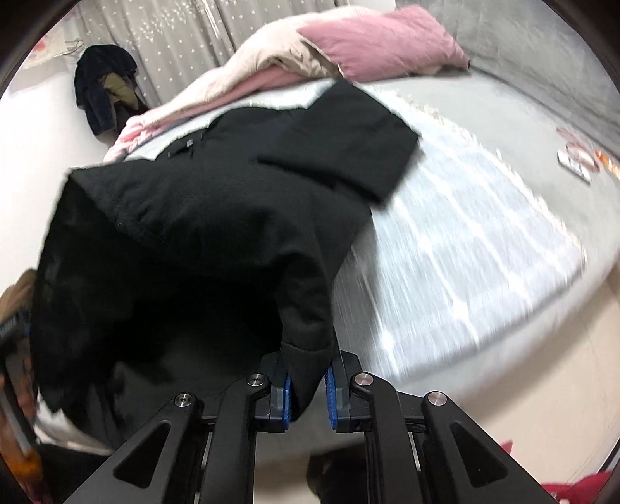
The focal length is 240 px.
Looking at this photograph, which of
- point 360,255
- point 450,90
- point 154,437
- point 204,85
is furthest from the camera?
point 204,85

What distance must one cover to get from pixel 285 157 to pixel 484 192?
0.261 metres

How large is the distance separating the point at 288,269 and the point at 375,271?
0.141 metres

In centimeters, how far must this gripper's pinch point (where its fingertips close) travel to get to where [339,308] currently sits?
8.1

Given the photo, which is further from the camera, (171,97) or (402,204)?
(171,97)

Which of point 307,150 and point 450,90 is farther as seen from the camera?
point 450,90

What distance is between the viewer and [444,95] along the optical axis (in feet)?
1.410

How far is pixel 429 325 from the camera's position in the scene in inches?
7.03

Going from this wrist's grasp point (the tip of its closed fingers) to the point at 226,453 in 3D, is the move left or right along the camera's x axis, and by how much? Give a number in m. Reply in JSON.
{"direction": "left", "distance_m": 0.022}

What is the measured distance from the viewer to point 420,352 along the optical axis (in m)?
0.169

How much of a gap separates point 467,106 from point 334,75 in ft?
1.694

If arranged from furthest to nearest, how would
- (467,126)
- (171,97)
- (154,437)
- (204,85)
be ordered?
1. (171,97)
2. (204,85)
3. (467,126)
4. (154,437)

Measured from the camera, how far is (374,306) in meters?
0.200

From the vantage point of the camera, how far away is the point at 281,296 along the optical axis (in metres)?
0.097

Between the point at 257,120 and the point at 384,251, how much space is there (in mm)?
399

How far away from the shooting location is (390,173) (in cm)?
26.7

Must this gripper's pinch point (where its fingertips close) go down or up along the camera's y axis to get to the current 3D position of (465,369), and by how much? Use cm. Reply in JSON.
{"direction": "down", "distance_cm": 4.7}

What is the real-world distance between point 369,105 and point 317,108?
8.7 cm

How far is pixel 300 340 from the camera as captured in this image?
0.087 metres

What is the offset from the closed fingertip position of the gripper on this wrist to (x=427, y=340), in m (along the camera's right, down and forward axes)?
(0.093, 0.020, 0.043)

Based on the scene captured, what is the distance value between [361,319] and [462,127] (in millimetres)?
405

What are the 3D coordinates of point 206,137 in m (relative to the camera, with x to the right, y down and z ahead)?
(-0.242, -0.306, 0.446)

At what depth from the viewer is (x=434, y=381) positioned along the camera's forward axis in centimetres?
16.1

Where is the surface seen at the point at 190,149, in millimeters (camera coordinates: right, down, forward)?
(-281, -282, 451)

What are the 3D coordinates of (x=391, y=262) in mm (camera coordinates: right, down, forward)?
(76, -8, 219)

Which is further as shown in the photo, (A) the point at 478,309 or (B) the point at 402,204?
(B) the point at 402,204

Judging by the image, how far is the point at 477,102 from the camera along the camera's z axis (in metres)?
0.393
